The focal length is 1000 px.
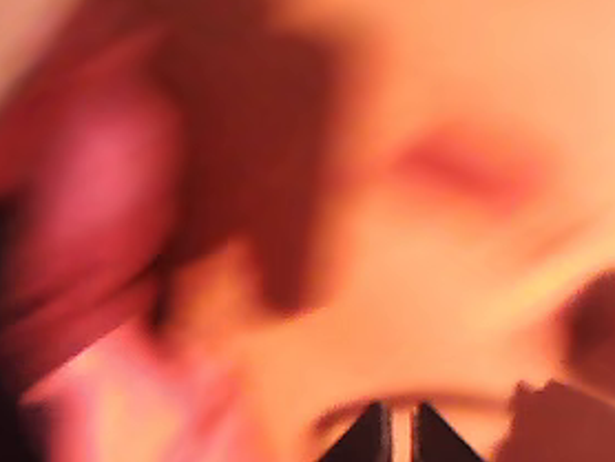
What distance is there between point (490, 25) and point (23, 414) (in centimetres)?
13.1

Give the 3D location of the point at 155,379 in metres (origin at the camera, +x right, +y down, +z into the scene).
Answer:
(-0.037, 0.037, 0.255)

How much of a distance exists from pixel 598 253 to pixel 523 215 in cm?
1.9

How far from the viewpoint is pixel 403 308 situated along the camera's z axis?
0.222 metres

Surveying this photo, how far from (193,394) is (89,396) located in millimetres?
26

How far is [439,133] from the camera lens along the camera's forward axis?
8.96 inches

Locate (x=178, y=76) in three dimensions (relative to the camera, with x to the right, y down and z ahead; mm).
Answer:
(-35, -42, 277)

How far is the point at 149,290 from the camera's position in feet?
0.863

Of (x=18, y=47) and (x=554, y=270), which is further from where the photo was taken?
(x=554, y=270)

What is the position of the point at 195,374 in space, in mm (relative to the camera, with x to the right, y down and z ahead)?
(-27, 35, 249)

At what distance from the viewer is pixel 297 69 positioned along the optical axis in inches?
10.03

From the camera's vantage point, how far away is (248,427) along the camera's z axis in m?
0.238

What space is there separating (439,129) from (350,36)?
0.123ft

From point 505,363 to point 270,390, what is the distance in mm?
59

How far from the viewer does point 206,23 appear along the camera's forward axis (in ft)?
0.904

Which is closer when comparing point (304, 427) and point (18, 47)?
point (18, 47)

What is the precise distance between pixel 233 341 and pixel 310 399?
0.088 feet

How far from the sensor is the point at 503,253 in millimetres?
212

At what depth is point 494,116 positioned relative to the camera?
22.1 cm

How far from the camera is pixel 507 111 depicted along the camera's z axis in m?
0.220
